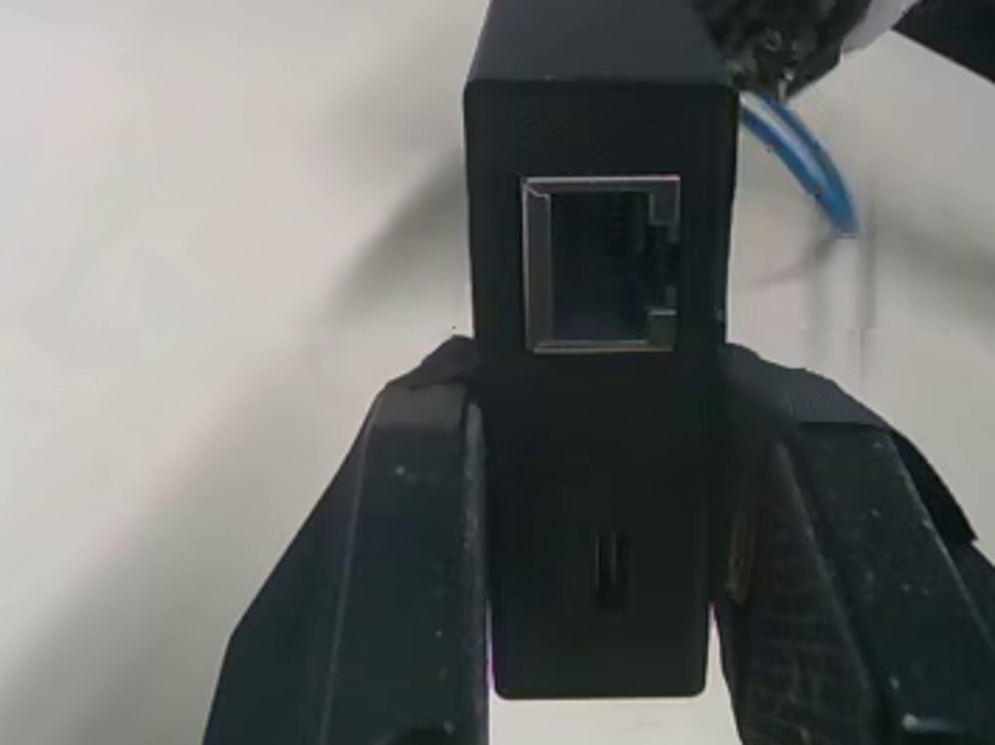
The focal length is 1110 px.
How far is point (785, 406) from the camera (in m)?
0.08
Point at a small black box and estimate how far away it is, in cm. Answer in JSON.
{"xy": [597, 99], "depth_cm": 8.1}
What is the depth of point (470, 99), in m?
0.08
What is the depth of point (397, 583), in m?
0.07
